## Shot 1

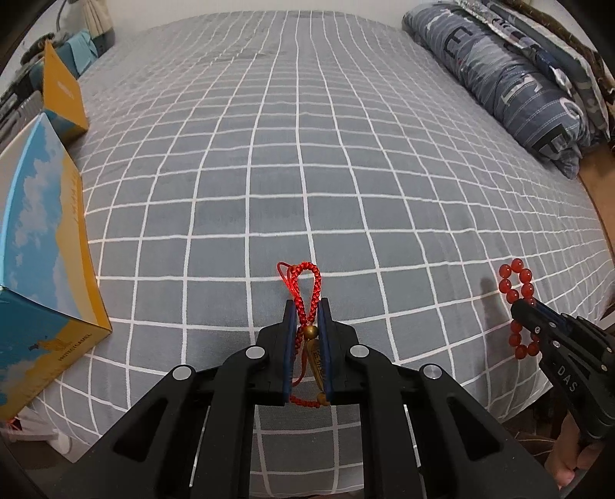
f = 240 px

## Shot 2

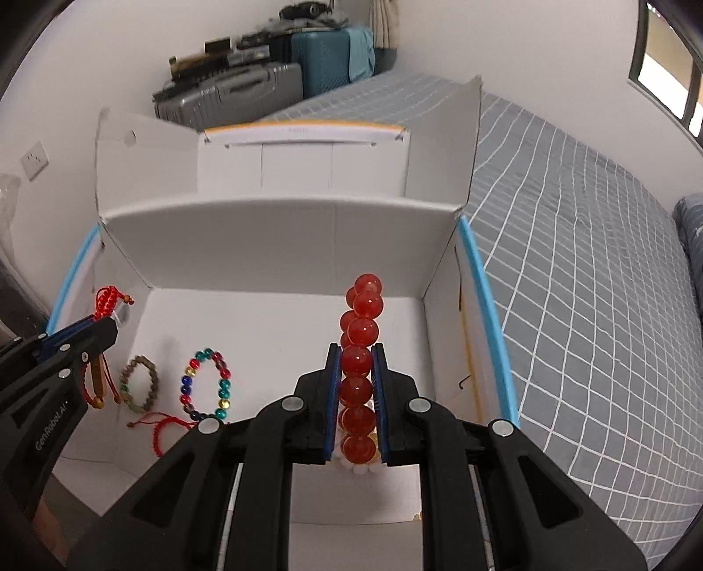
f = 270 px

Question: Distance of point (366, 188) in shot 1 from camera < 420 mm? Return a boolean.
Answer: True

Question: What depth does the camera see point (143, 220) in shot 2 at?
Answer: About 176 mm.

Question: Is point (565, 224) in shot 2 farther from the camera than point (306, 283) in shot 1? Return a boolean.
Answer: True

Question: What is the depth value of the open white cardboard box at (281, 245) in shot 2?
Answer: About 214 mm.

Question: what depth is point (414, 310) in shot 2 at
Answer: About 270 mm.

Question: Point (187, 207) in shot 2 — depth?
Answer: About 173 mm.

